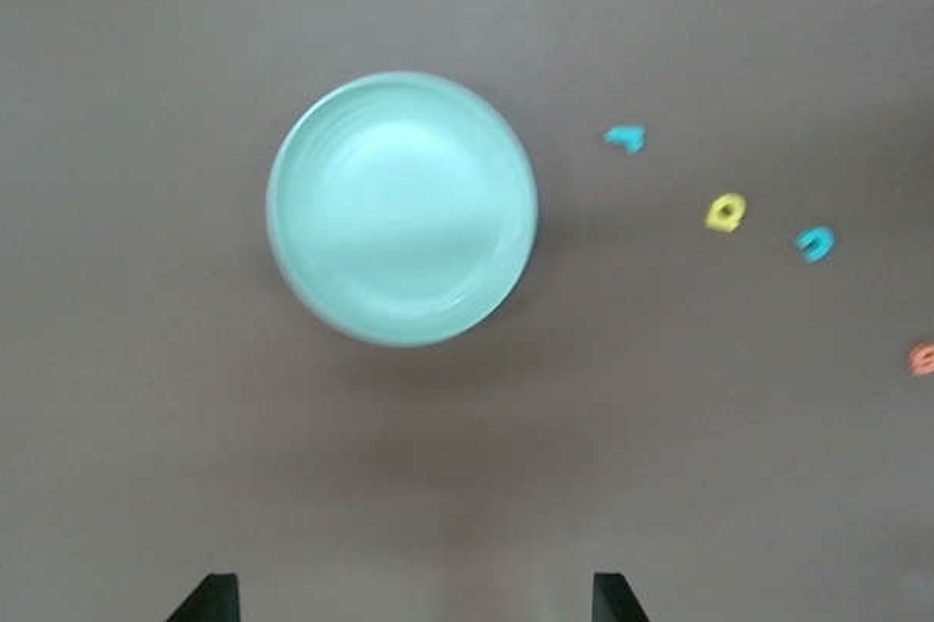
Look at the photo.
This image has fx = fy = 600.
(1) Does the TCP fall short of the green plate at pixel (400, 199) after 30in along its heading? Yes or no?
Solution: no
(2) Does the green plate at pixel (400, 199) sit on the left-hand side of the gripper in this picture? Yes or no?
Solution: yes
